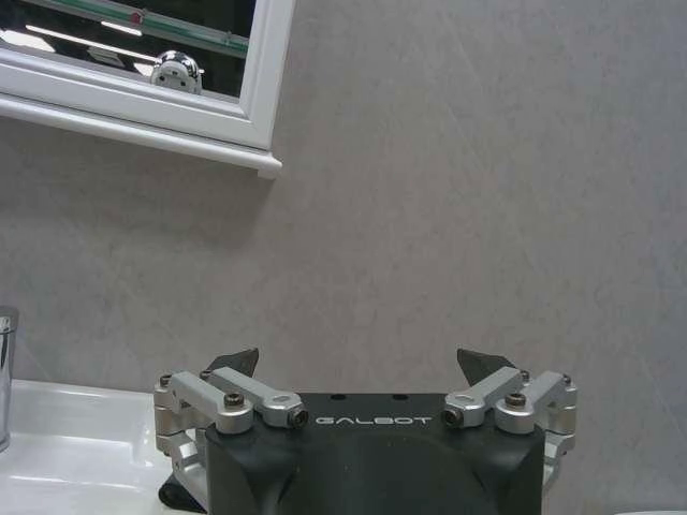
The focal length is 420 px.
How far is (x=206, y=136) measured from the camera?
1.726ft

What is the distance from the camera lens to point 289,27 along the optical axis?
530 mm

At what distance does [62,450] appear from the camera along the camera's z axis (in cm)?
57.1

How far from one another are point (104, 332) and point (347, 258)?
38.8 cm

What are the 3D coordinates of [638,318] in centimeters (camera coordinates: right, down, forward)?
(57.8, 11.1, 78.2)

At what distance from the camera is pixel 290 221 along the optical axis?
2.165 ft

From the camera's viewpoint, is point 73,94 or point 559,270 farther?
point 559,270

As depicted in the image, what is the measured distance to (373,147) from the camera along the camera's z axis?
0.67 meters

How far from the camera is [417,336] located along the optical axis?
2.343 feet

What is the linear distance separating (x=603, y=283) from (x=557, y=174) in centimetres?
22.6

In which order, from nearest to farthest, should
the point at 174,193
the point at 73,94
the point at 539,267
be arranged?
the point at 73,94, the point at 174,193, the point at 539,267

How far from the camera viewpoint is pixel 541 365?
758 millimetres

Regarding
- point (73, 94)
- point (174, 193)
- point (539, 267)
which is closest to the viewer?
point (73, 94)

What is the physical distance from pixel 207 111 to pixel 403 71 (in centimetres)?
32.7

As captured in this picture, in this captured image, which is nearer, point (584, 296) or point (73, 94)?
point (73, 94)

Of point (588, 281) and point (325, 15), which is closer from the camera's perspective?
point (325, 15)

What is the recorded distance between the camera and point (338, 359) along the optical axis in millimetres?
699

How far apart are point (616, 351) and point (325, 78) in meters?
0.73

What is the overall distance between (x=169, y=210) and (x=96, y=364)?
25.8cm

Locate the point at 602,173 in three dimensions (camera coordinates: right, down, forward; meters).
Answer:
(0.484, -0.158, 0.744)

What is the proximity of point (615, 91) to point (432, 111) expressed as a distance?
35.4cm

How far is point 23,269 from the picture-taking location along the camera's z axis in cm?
59.1

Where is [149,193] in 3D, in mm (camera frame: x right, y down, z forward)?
(-276, -99, 616)
